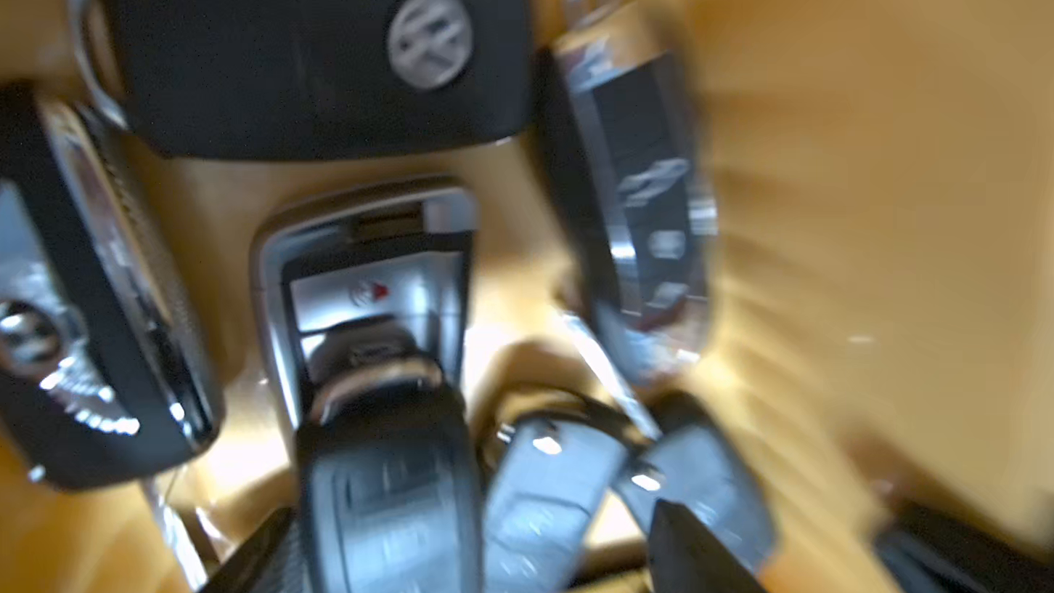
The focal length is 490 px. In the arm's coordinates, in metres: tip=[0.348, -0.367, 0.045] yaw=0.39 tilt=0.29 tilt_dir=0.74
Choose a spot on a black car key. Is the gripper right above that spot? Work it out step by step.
Black car key: at (560, 466)
Going straight down, the gripper lands at: (469, 527)
Gap right in the picture ≈ 0.027 m
Gap up in the picture ≈ -0.006 m, after correcting for the viewing angle (in raw pixels, the point is above the landing spot)
Picture right, in the arm's axes = (cos(yaw), sin(yaw)) = (cos(0.39), sin(0.39)) = (0.925, 0.380)
Picture up, in the arm's axes = (-sin(yaw), cos(yaw)) = (-0.380, 0.925)
Move = gap right × picture right + gap up × picture up = 0.027 × (0.925, 0.380) + (-0.006) × (-0.380, 0.925) = (0.027, 0.005) m
Goal = tip + move = (0.348, -0.367) + (0.027, 0.005) = (0.375, -0.362) m
Length of the move = √(0.027² + 0.005²) = 0.027 m
Lined up (within 0.02 m)? 0.027 ≥ 0.02, so no
